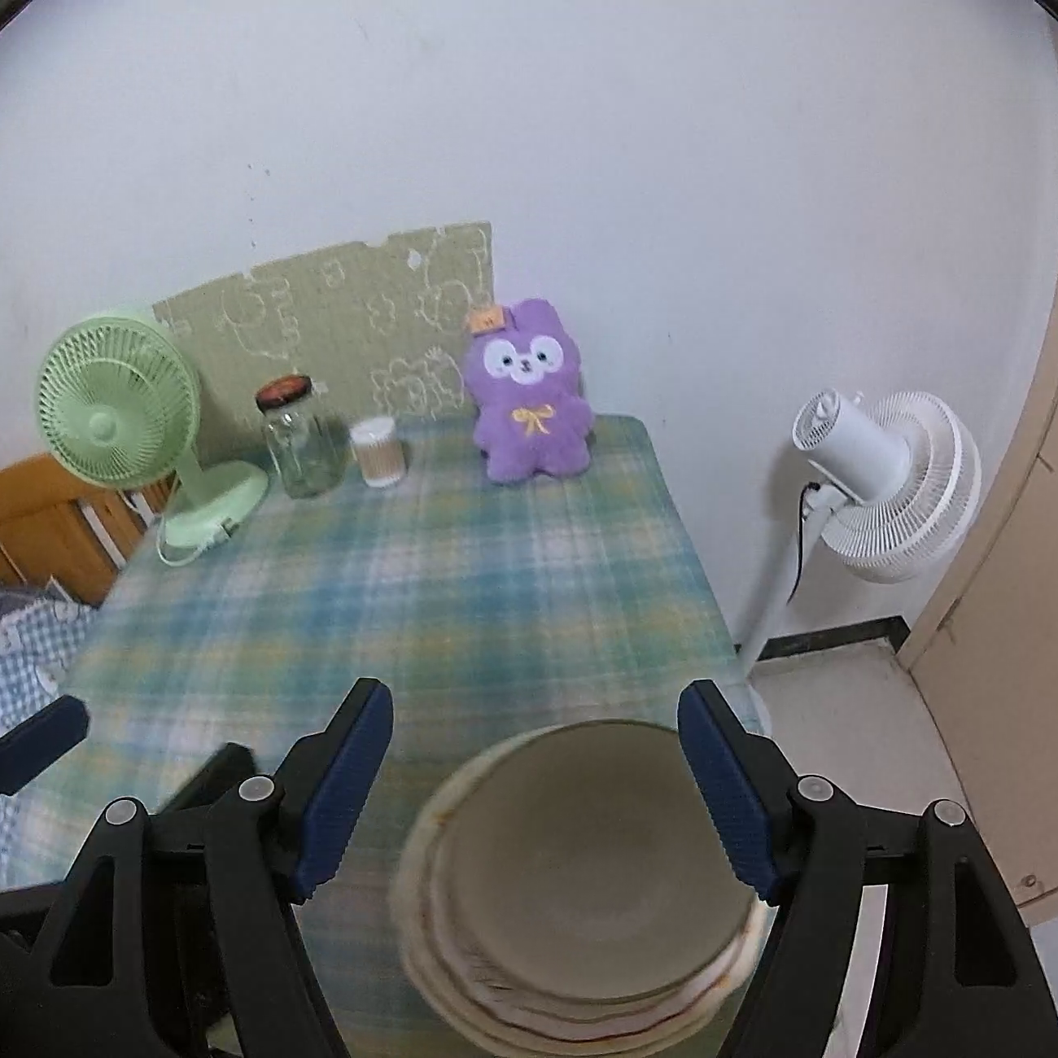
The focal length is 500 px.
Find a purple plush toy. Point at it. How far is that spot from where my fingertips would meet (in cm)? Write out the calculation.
Where the fingertips would meet: at (538, 695), depth ≈ 12.9 cm
Purple plush toy: at (521, 369), depth ≈ 53.2 cm
Forward = object depth − fingertip depth = 53.2 − 12.9 = 40.3 cm
Right of the fingertips ≈ -1.5 cm
Down from the fingertips ≈ -24.6 cm
Total distance = √(forward² + right² + down²) = √(40.3² + (-1.5)² + (-24.6)²) = 47.2 cm
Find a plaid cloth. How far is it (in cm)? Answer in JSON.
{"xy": [535, 604], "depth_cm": 43.6}
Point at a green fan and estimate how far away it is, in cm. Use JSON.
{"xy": [119, 391], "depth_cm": 34.9}
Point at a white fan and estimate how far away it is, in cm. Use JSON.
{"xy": [901, 465], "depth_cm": 52.3}
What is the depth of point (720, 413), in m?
0.694
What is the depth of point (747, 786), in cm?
7.7
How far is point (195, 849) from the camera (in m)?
0.067
